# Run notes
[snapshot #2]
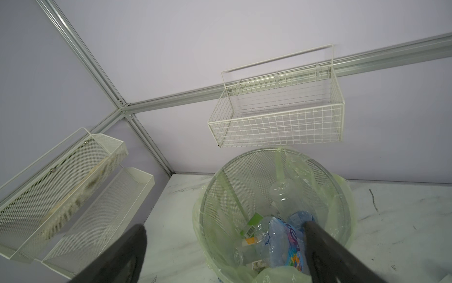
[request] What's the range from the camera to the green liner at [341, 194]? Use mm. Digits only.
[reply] 279
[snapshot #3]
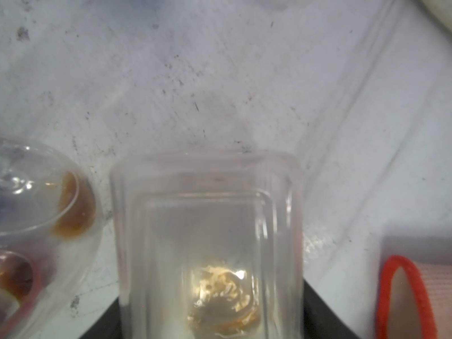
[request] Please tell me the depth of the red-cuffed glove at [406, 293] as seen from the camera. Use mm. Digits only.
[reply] 96
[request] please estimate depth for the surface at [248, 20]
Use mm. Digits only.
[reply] 100
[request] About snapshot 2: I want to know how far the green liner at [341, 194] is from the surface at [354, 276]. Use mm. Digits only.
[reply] 265
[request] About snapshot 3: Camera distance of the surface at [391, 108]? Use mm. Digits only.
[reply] 101
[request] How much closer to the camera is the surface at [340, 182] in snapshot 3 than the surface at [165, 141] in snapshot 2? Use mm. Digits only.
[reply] 665
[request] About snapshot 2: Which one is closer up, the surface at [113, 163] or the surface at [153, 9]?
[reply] surface at [153, 9]
